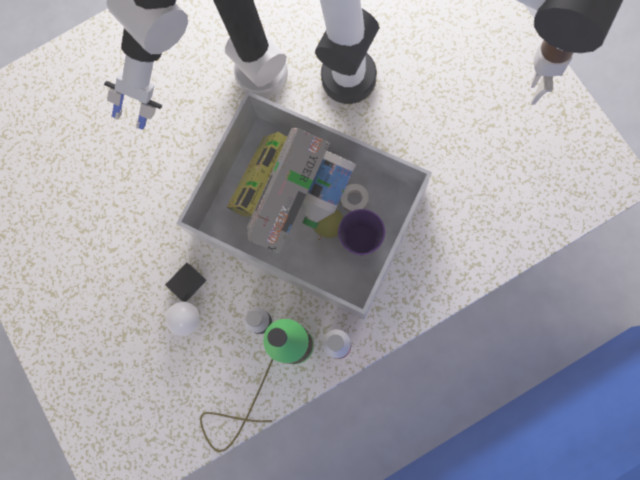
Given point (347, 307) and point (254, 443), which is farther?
point (254, 443)

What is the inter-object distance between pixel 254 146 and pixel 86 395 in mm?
616

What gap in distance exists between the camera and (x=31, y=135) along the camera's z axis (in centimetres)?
146.7

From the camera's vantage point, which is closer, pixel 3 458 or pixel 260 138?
pixel 260 138

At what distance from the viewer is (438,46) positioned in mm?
1449

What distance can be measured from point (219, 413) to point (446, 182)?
65.7 centimetres

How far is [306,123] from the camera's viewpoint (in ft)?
4.34

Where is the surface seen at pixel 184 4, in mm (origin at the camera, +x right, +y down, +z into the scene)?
(-306, -531, 1507)

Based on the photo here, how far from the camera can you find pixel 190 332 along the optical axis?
132.2 cm

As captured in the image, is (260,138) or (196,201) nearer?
(196,201)

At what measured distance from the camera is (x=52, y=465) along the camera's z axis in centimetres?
191.9

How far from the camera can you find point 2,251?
1.42 meters

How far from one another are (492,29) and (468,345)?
2.923 feet

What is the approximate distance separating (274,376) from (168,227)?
38.3cm

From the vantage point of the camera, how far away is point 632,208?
77.21 inches

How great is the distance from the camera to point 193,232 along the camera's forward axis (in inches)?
50.55

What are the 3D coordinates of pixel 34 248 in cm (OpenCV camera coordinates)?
(-60.5, 1.8, 141.6)
